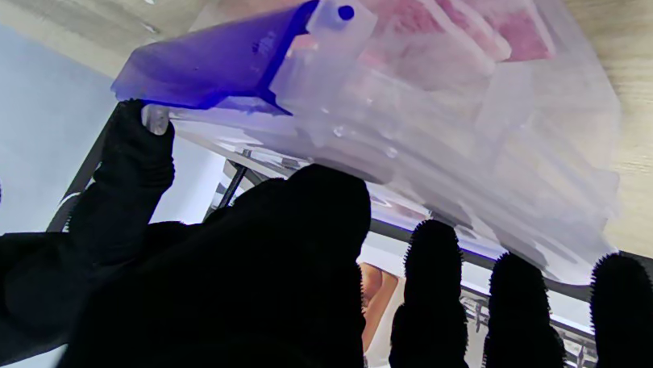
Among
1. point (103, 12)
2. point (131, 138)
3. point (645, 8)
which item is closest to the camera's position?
point (645, 8)

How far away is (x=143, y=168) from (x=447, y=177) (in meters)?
0.12

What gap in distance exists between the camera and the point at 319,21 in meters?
0.09

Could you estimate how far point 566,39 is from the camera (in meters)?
0.14

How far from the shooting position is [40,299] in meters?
0.17

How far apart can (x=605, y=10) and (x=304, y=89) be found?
4.25 inches

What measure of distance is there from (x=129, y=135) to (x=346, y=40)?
0.10m

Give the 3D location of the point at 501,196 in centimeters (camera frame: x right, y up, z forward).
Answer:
(4.3, -0.3, 10.3)

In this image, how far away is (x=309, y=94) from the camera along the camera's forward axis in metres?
0.09

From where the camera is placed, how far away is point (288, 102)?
0.300 ft

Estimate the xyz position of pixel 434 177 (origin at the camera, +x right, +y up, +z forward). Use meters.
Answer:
(0.024, 0.001, 0.097)

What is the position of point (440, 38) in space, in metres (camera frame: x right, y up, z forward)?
(0.036, 0.046, 0.134)

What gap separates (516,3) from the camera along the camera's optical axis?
12.9 cm

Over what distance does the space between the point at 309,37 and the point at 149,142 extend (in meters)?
0.10

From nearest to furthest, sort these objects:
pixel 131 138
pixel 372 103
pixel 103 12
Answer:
pixel 372 103
pixel 131 138
pixel 103 12

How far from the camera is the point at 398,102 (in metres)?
0.09

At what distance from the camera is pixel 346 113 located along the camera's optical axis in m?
0.09

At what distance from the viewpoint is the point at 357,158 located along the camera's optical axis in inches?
3.81

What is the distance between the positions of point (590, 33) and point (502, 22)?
0.120 feet

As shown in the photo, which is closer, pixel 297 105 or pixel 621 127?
pixel 297 105

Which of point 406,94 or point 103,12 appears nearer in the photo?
point 406,94

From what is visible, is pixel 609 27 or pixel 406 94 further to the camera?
pixel 609 27
